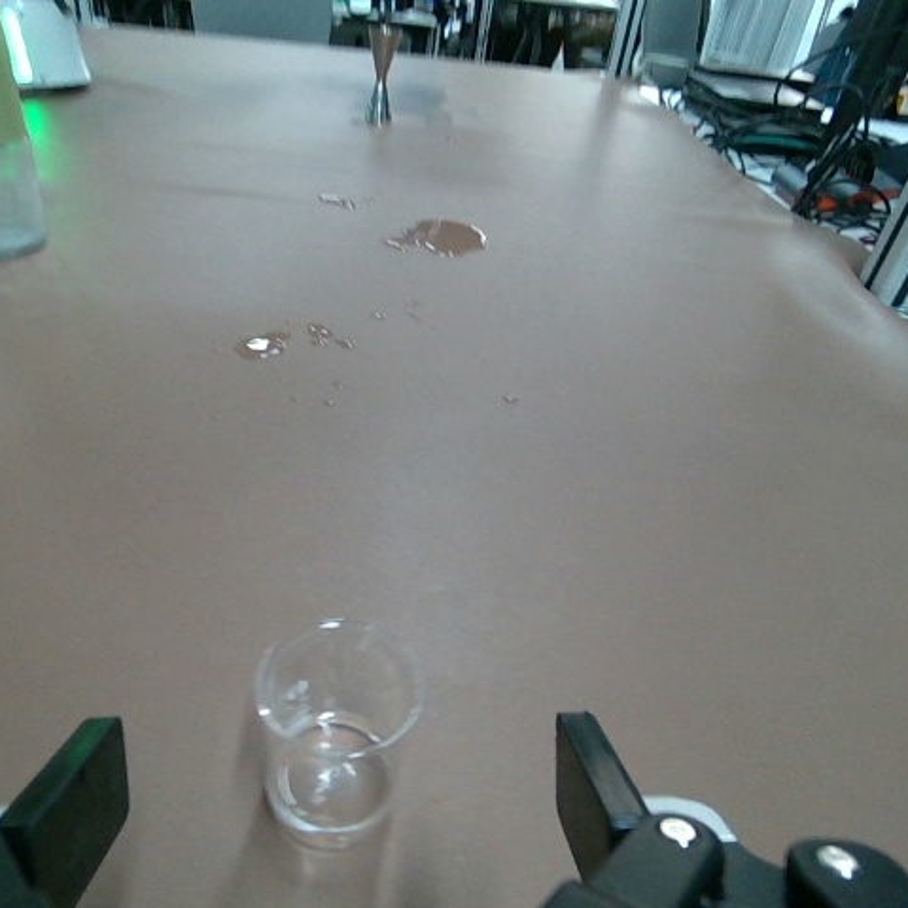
Q1. How wide is the cup at (x=331, y=731), so I know how far to open the claw? Roughly is fine.
A1. My estimate is 6 centimetres.

